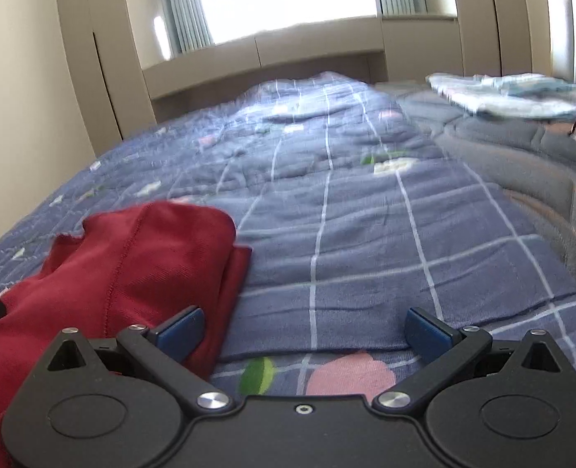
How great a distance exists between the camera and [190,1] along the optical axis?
1.583 m

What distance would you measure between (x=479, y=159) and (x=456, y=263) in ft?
0.912

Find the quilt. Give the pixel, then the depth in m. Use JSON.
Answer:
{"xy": [363, 250], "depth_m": 0.198}

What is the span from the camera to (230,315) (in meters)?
0.172

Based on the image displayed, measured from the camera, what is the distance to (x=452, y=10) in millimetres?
1227

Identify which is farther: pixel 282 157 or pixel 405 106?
pixel 405 106

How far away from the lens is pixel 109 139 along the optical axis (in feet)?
5.608

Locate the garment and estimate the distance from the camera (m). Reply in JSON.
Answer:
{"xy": [135, 266], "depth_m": 0.169}

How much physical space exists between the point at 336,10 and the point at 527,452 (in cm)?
230.0

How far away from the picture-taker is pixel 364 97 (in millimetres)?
608

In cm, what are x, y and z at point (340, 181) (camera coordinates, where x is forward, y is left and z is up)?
(29.4, -5.1, 5.1)

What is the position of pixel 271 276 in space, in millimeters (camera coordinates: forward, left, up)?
(196, 11, -27)

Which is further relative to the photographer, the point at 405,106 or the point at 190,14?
the point at 190,14

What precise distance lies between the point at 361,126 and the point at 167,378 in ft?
1.438

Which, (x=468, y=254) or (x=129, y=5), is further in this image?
(x=129, y=5)

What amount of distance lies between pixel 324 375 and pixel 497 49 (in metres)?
2.004

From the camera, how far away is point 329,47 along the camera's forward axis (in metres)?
1.409

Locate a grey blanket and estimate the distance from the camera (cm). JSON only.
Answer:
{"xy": [549, 183], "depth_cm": 27.0}

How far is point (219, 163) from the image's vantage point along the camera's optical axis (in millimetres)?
427

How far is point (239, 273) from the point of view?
0.638 ft
